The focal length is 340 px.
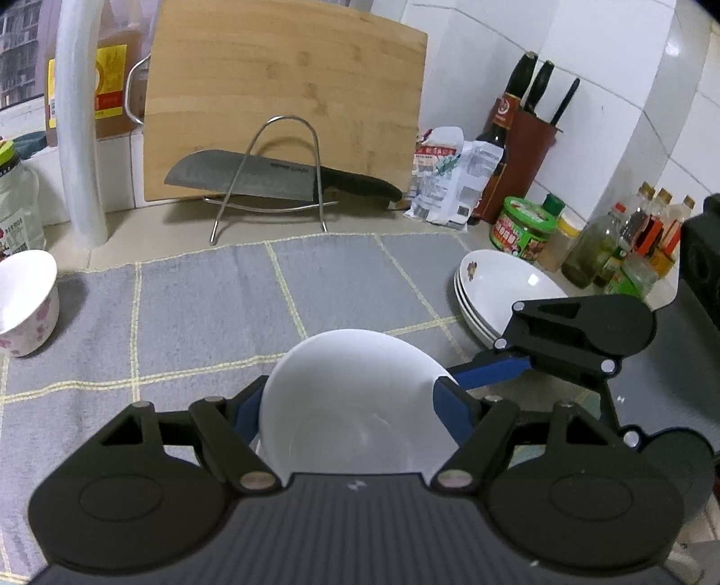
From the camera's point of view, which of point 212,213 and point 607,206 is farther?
point 607,206

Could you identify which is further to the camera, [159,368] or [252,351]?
[252,351]

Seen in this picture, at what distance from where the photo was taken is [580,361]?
5.12 inches

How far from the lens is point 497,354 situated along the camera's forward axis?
16.6 centimetres

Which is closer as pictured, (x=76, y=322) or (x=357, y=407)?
(x=357, y=407)

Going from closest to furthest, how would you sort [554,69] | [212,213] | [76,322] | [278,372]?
[278,372], [76,322], [212,213], [554,69]

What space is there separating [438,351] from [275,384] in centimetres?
22.6

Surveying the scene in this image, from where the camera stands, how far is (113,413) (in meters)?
0.19

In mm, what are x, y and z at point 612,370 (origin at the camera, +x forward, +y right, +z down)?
(117, 116, 32)

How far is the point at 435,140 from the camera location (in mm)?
489

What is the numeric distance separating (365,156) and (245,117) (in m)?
0.16

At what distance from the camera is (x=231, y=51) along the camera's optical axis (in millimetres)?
269

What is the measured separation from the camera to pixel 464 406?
0.11 meters

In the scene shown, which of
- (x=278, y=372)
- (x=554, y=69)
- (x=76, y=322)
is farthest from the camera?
(x=554, y=69)

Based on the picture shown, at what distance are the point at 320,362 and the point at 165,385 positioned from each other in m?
0.15

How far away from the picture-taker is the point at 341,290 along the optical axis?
35.5cm

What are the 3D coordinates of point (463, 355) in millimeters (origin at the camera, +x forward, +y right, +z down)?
(330, 110, 57)

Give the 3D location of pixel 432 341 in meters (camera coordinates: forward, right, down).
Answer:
(0.335, 0.077, 0.043)

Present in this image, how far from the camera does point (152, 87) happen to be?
247mm

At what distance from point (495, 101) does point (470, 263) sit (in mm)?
394

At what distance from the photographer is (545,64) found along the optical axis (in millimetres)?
435

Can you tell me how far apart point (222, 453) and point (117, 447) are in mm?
27

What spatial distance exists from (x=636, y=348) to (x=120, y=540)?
0.625 ft
